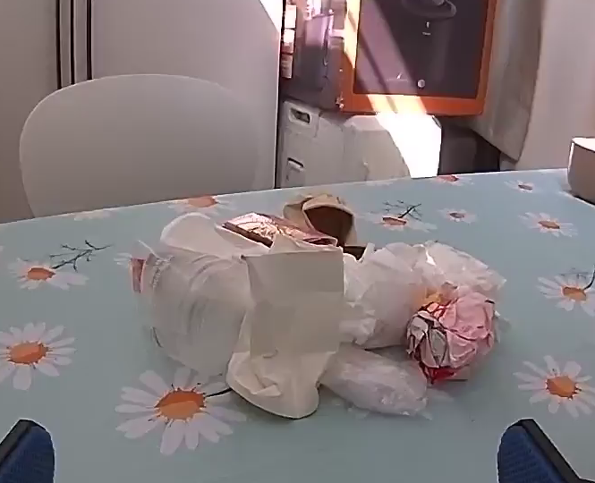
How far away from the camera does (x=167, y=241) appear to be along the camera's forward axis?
316mm

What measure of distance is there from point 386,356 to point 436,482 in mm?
82

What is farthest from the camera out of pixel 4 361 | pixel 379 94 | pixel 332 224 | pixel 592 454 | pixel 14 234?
pixel 379 94

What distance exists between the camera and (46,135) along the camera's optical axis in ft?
2.556

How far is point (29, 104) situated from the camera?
1065 millimetres

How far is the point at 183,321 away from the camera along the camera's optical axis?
260 mm

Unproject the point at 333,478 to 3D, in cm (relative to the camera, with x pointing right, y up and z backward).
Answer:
(1.6, -9.9, -21.6)

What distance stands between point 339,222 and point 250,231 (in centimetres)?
6.4

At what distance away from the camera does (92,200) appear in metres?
0.830

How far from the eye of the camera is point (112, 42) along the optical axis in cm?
109.0

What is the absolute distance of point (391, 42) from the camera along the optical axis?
44.11 inches

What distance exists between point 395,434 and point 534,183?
0.522 metres

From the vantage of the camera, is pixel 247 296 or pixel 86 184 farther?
pixel 86 184

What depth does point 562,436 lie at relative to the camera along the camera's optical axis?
0.242 meters

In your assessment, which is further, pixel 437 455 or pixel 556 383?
pixel 556 383

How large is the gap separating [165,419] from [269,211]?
0.932ft

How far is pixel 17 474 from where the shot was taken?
0.269 feet

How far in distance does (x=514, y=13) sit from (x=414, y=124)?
1.385 ft

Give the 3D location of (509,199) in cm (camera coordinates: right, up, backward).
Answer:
(24.3, 5.0, -59.9)

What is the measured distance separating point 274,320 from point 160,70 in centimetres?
105.1

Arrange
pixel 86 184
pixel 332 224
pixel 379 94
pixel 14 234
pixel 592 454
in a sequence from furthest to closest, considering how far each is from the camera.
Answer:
pixel 379 94, pixel 86 184, pixel 14 234, pixel 332 224, pixel 592 454

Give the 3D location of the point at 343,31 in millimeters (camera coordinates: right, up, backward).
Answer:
(95, 429, -1070)

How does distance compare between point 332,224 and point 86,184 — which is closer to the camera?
point 332,224
